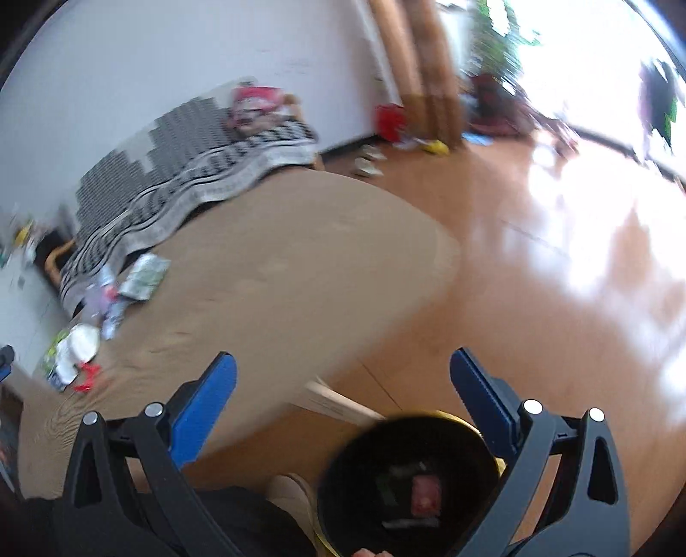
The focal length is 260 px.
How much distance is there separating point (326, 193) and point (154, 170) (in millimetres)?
1519

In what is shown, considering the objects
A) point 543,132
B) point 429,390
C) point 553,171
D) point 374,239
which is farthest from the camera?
point 543,132

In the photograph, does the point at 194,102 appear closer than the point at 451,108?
Yes

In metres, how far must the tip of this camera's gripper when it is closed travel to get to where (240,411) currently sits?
0.124

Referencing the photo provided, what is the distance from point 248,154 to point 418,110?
1461 millimetres

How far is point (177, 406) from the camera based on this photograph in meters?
0.066

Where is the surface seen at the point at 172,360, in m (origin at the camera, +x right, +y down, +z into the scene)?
(-0.196, 0.091, 0.242)

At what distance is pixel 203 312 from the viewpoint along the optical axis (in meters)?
0.290

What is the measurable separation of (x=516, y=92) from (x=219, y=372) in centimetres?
267.7

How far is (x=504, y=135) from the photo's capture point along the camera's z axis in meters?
1.750

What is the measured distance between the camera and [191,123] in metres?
1.259

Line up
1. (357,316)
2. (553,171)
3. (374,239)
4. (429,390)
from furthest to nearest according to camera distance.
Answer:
1. (553,171)
2. (429,390)
3. (374,239)
4. (357,316)

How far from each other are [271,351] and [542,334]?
28.76 inches

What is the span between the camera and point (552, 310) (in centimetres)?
62.0

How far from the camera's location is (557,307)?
61.9 centimetres

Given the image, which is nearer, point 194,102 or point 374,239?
point 374,239

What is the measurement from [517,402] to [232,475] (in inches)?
28.86

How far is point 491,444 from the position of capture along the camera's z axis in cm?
6.6

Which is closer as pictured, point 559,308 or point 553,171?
point 559,308

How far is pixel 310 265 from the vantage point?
297 millimetres

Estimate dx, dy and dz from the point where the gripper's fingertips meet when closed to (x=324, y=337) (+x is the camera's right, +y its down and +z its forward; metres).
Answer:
(-0.018, 0.012, 0.091)

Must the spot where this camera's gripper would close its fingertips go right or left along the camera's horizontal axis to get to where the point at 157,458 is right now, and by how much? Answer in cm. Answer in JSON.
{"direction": "left", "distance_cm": 4.8}

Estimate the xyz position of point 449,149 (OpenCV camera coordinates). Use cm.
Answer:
(78.6, -98.7, 169.9)

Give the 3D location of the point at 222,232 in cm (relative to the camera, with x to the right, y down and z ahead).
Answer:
(-22.8, -9.1, 45.0)

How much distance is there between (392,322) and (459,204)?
1120mm

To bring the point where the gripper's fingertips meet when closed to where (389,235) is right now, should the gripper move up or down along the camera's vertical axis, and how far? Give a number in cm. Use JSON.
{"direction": "up", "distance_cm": 9.0}

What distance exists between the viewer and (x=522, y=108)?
1536 mm
